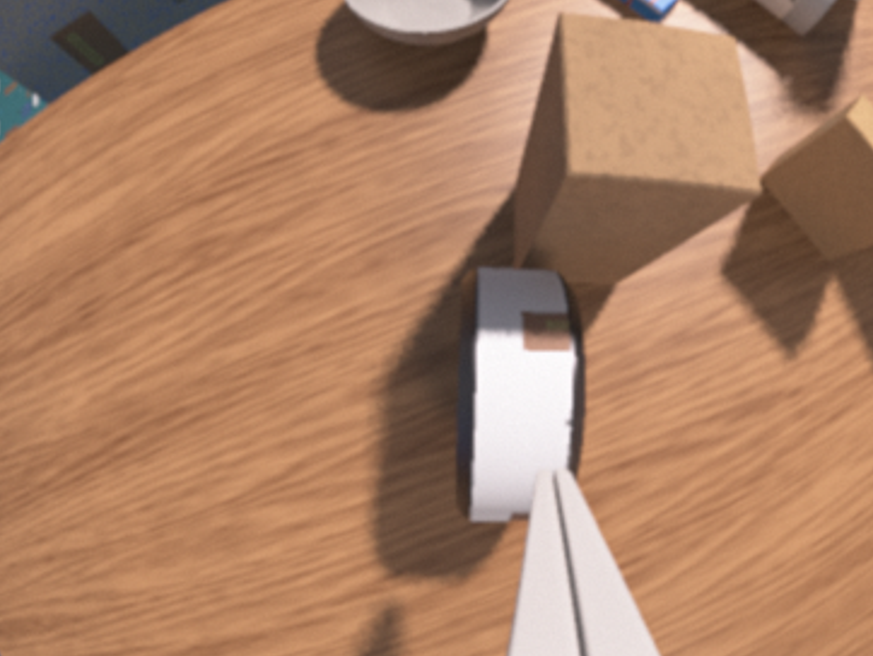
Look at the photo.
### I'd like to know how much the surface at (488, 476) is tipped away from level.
30 deg

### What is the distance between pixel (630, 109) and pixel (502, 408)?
8.0 centimeters

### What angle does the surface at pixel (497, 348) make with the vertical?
71 deg

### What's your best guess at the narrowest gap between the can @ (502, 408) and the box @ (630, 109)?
0.5 centimeters

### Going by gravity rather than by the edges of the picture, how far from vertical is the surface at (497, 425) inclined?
81 deg

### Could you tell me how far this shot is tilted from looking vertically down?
6 deg

